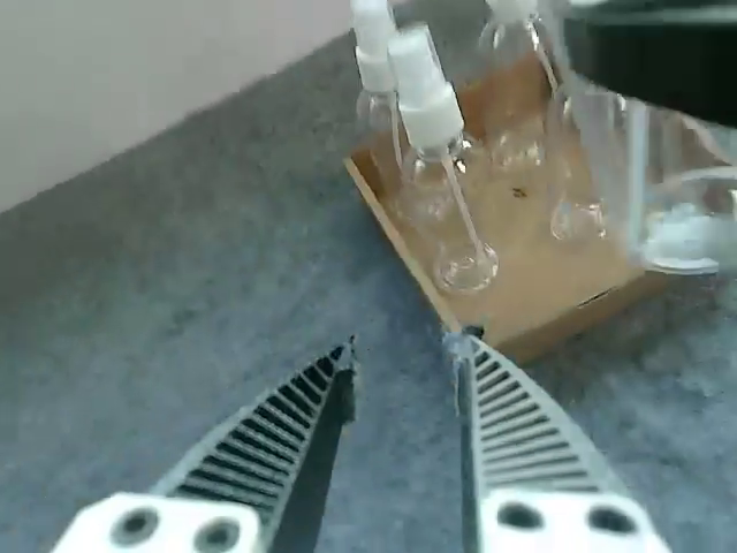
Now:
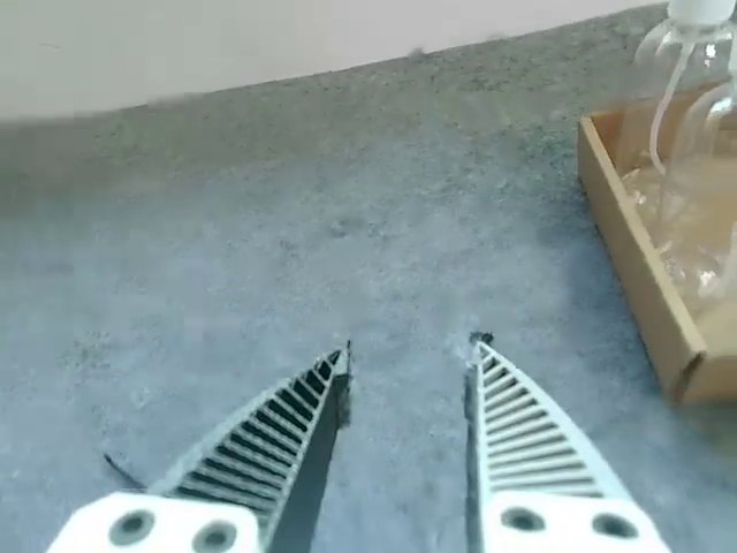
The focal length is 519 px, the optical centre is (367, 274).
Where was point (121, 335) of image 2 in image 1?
[2, 516]
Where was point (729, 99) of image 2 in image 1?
[424, 160]
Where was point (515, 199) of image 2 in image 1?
[319, 244]
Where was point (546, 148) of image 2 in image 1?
[331, 183]
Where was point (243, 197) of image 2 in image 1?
[70, 325]
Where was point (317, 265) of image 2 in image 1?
[165, 371]
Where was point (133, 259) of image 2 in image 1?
out of view
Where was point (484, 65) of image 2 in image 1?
[255, 111]
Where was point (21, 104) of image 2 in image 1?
out of view
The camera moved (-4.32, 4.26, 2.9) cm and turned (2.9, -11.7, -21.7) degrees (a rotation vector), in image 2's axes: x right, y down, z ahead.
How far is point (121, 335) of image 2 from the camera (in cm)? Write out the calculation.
Match in image 1: (2, 516)
Lens distortion: small
With the camera's turn undone = (2, 516) rotated by (-2.9, 11.7, 21.7) degrees = (77, 397)
Disparity in y = 397 - 335 = 62 px
Pixels from centre = 397 - 274 = 123 px
Depth = (focal length * move down - pixels from centre * move ahead) / disparity = (519 * 4.26 - 123 * 2.9) / 62 = (2210.94 - 356.7) / 62 = 1854.24 / 62 = 29.9 cm
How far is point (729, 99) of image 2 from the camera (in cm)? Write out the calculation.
Match in image 1: (424, 160)
Lens distortion: small
With the camera's turn undone = (424, 160) rotated by (-2.9, 11.7, 21.7) degrees = (567, 232)
Disparity in x = 567 - 729 = -162 px
Pixels from centre = 567 - 367 = 200 px
Depth = (focal length * move right - pixels from centre * move ahead) / disparity = (519 * (-4.32) - 200 * 2.9) / (-162) = (-2242.08 - 580) / (-162) = -2822.08 / (-162) = 17.4 cm
